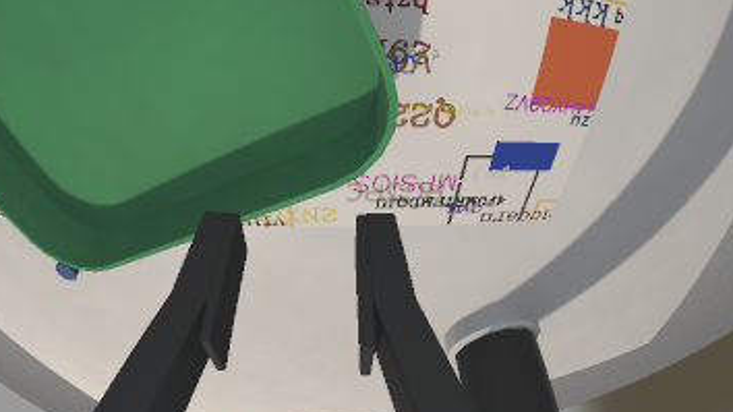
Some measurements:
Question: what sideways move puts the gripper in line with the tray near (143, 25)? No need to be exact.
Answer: Left by 7 centimeters.

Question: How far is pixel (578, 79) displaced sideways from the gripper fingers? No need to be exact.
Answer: Right by 14 centimeters.

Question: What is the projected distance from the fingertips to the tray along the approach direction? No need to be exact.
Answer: 8 centimeters.

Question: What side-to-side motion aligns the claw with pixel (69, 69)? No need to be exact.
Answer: Left by 12 centimeters.

